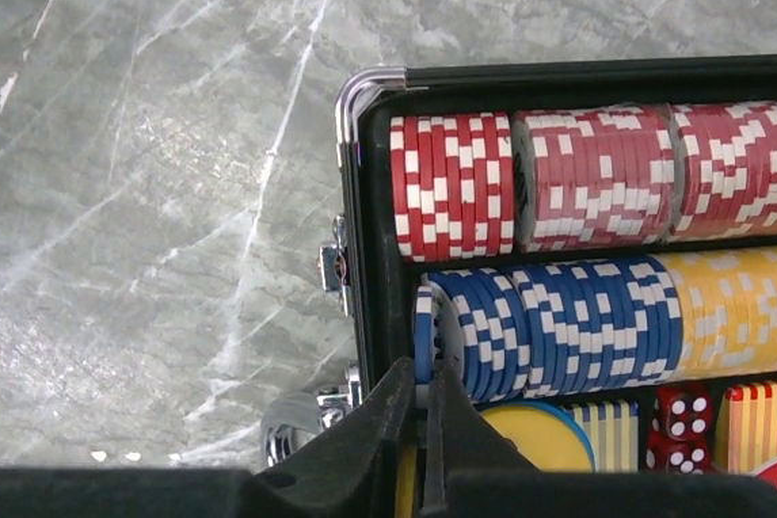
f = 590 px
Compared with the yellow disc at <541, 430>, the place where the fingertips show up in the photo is higher.
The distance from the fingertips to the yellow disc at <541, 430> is 4.6 centimetres.
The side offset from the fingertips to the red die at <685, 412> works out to 8.4 centimetres right.
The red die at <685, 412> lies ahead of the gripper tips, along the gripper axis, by 1.3 centimetres.
